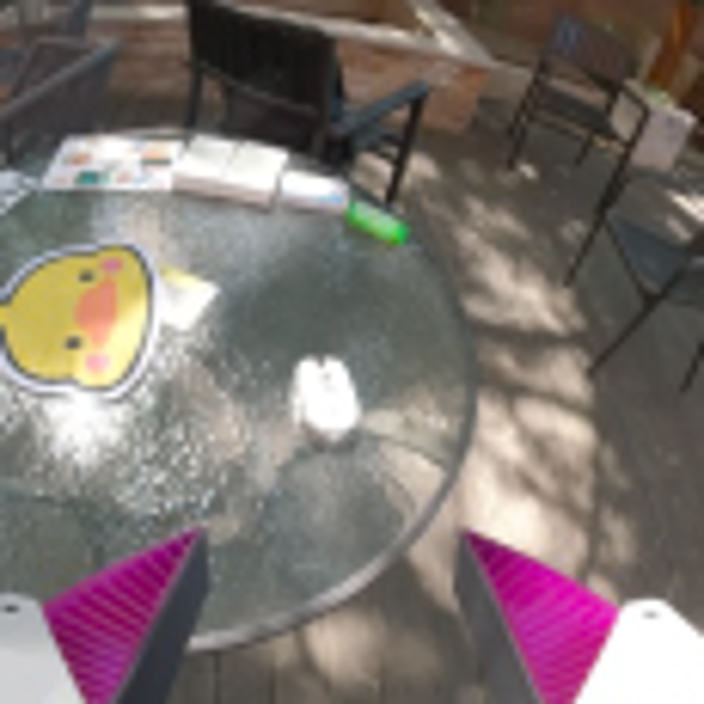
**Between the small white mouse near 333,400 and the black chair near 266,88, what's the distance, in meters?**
Approx. 0.973 meters

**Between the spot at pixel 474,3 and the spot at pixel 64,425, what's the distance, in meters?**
Approx. 4.813 meters

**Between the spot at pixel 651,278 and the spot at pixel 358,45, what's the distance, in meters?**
Approx. 1.687 meters

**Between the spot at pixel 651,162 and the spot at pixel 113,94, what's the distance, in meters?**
Approx. 3.471 meters

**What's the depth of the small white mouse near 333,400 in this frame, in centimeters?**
Approx. 53.8 centimeters

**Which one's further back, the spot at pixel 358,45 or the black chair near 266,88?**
The spot at pixel 358,45

